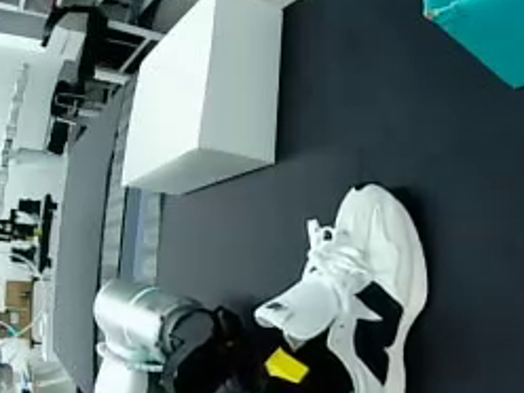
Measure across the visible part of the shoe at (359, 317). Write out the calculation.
Real size: about 14.7 cm
Endpoints: (274, 300), (408, 327)
Apparent size = sqrt((408 - 274)^2 + (327 - 300)^2) = 137 px
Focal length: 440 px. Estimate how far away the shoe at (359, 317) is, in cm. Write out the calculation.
Depth = focal length * real size / apparent size = 440 * 14.7 / 137 = 47.2 cm
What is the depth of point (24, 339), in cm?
394.4
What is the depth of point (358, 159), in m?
0.56
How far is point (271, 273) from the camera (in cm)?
69.1
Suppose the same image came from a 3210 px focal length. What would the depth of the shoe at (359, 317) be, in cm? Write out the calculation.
Depth = focal length * real size / apparent size = 3210 * 14.7 / 137 = 344.4 cm
